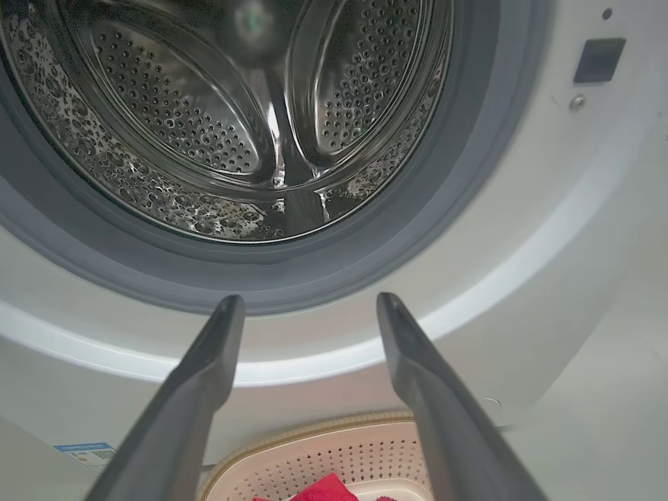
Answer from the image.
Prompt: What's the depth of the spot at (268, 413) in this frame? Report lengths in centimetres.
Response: ~30.2 centimetres

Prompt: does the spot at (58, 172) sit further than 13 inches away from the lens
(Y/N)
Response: N

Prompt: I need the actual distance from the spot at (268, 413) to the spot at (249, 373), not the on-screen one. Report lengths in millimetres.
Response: ~71 millimetres

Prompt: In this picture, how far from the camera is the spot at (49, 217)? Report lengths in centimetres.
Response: ~19.2 centimetres

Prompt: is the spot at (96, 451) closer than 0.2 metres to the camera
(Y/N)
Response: N

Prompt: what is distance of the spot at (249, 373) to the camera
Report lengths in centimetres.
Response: ~25.7 centimetres

